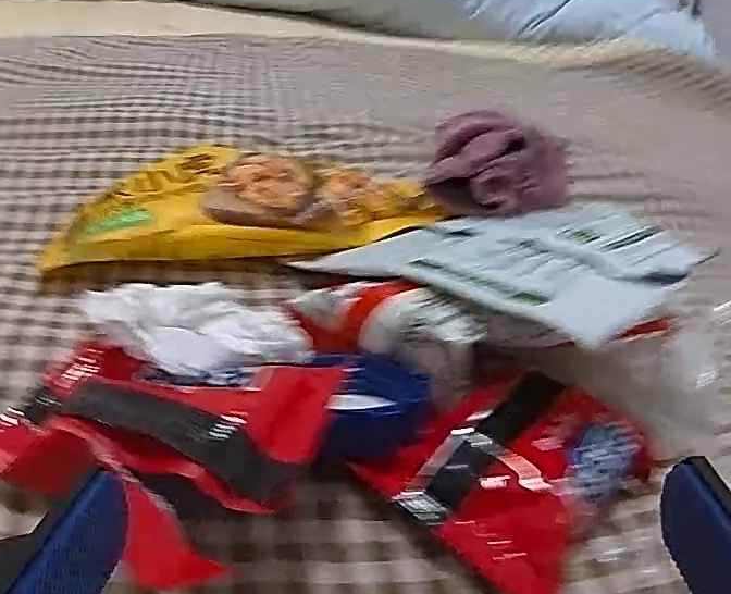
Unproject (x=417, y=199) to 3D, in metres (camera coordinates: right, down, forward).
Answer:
(0.024, -0.046, 0.314)

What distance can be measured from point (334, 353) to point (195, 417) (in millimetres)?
81

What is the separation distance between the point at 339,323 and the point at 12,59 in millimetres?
541

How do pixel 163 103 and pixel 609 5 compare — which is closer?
pixel 163 103

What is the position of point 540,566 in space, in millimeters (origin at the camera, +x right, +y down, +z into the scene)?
(47, 74, 169)

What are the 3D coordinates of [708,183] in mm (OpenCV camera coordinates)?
(295, -97, 517)

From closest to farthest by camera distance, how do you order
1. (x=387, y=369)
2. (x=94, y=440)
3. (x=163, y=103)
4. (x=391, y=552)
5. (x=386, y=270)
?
(x=94, y=440) < (x=391, y=552) < (x=387, y=369) < (x=386, y=270) < (x=163, y=103)

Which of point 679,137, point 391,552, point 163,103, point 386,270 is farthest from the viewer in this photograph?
point 679,137

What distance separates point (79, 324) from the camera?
0.240 meters

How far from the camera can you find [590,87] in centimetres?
76.4

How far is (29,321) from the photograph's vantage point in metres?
0.236

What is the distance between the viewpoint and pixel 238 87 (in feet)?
1.825

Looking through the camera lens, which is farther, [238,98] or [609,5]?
[609,5]

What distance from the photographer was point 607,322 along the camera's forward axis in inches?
7.47

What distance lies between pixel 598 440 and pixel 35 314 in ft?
0.690

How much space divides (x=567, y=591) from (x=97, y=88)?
51.9 centimetres

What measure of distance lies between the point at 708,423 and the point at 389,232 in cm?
16.0

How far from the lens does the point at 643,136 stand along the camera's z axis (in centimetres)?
60.7

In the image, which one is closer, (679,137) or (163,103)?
(163,103)

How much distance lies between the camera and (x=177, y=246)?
0.893 ft

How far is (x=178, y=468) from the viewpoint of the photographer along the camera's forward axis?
0.490ft

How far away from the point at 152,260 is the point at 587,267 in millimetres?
182

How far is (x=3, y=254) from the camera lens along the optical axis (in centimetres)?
28.3
